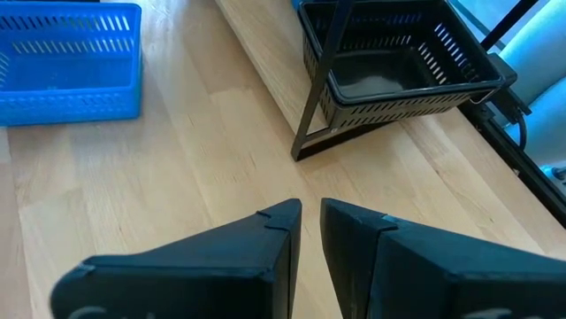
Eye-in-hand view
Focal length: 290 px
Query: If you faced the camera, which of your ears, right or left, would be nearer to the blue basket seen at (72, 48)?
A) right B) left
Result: A)
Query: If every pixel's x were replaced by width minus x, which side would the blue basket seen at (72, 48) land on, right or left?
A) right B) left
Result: A)
